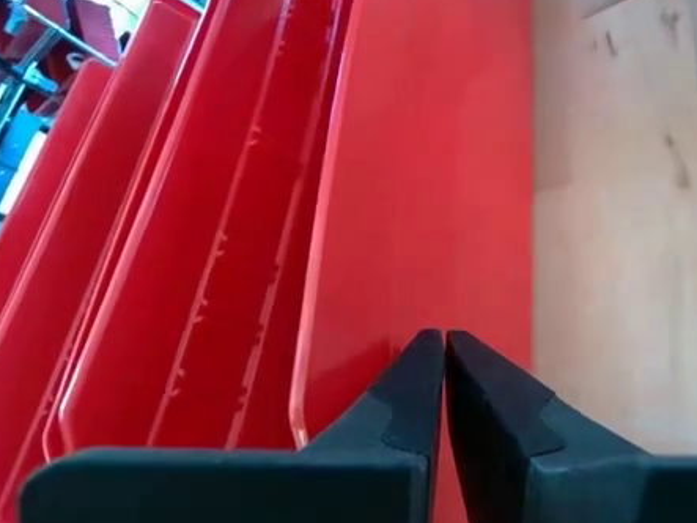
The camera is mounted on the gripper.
Where along the depth axis is the point at (x=560, y=90), counting from the camera in centimeters? Return JSON.
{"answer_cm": 20.4}
Where along the depth axis is the point at (x=538, y=267), counting from the camera in centimeters? Return JSON.
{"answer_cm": 17.7}
Where along the depth axis is the point at (x=543, y=85), counting from the camera in centimeters? Return JSON.
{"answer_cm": 21.2}
Where along the depth axis is the point at (x=225, y=474), counting from the camera in centimeters? Return JSON.
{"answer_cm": 3.5}
Where along the depth axis is the point at (x=197, y=509), counting from the camera in centimeters? Return JSON.
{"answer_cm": 3.6}
Where along the depth axis is the point at (x=611, y=126), counting from the camera in centimeters? Return JSON.
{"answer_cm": 18.0}
